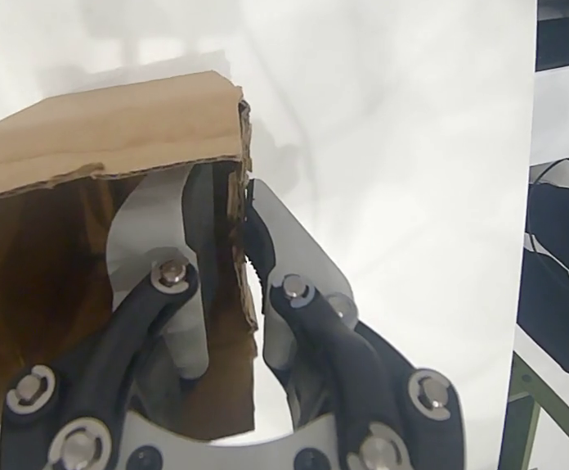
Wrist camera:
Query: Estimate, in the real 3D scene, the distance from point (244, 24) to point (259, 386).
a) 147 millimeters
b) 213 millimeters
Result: b) 213 millimeters
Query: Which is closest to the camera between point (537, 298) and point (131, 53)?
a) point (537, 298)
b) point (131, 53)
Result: b) point (131, 53)
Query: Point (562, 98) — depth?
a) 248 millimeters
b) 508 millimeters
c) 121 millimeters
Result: b) 508 millimeters
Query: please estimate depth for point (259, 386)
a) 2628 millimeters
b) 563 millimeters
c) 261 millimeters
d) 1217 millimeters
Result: c) 261 millimeters
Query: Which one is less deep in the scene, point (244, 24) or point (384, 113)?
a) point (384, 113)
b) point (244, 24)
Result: b) point (244, 24)
